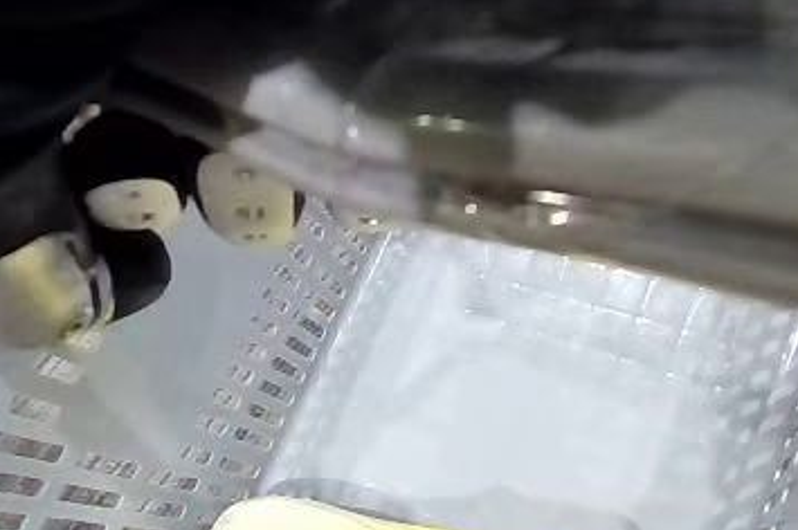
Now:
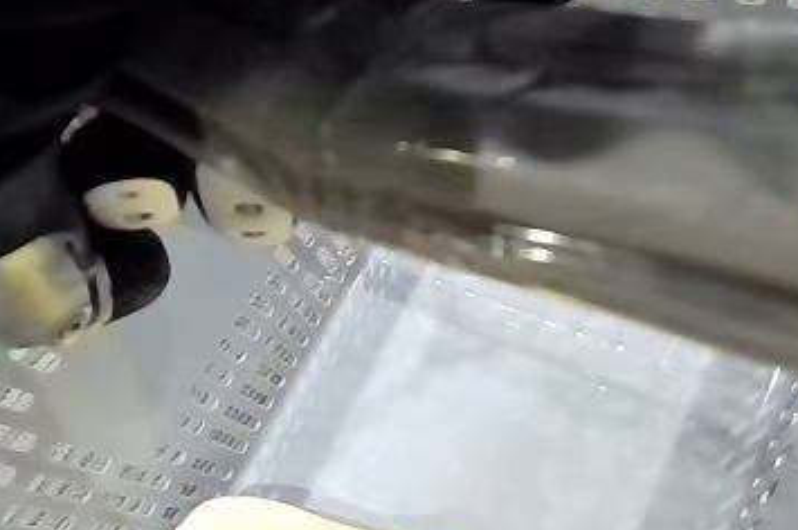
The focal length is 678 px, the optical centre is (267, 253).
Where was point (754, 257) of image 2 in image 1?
on the gripper
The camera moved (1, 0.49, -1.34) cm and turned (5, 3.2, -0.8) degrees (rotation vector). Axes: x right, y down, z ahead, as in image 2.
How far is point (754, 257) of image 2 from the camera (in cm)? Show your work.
In image 1: it moves with the camera, so can't triangulate
Depth by eye ≈ 5.0 cm
